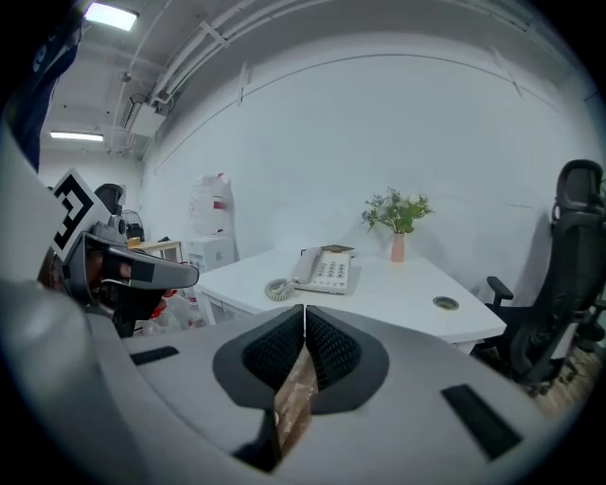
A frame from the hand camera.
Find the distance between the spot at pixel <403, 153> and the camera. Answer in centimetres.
Approx. 60.8cm
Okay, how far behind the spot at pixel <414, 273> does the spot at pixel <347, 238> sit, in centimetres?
Approx. 34.7cm
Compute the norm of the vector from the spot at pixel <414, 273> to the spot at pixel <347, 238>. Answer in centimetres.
Approx. 40.0cm
